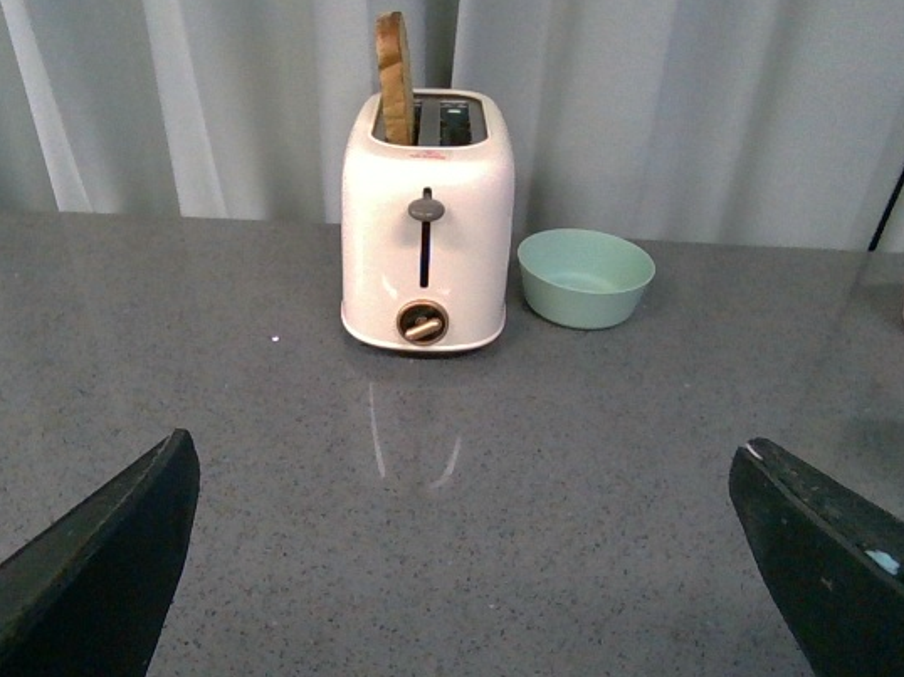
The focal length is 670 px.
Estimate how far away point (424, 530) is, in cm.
39.5
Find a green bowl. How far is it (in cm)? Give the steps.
Pixel: (588, 278)
Edge pixels: (523, 278), (652, 278)
Span in pixels = 652 - 523 = 129 px
Physical span ≈ 11.3 cm
Depth = focal length * physical span / span in pixels = 670 * 11.3 / 129 = 58.7 cm
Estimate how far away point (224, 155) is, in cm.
72.0
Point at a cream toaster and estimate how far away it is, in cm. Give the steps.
Pixel: (424, 205)
Edge pixels: (341, 220), (511, 220)
Span in pixels = 511 - 341 = 170 px
Physical span ≈ 12.3 cm
Depth = focal length * physical span / span in pixels = 670 * 12.3 / 170 = 48.5 cm
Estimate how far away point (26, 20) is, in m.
0.647
